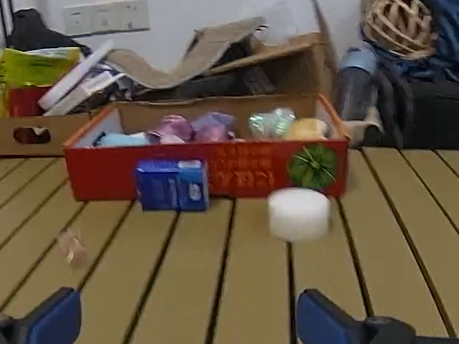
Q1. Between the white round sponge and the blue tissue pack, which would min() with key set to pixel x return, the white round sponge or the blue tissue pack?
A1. the blue tissue pack

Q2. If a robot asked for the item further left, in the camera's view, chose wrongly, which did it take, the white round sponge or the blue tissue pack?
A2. the white round sponge

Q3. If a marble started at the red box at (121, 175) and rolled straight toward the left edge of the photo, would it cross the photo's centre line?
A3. no

